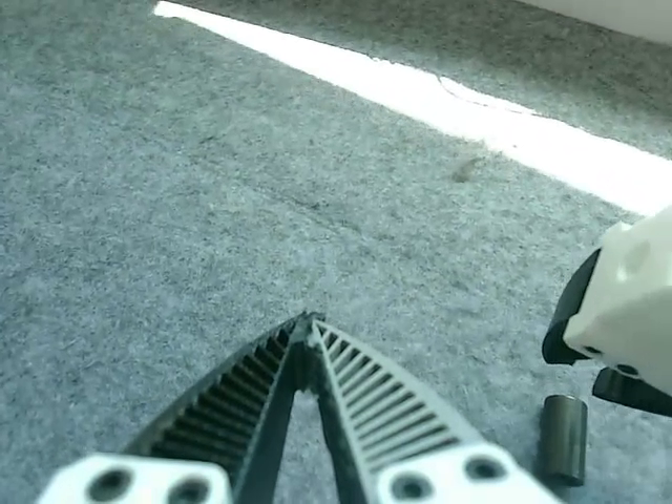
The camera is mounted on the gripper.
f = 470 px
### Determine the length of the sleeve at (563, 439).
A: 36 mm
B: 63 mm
A: 36 mm

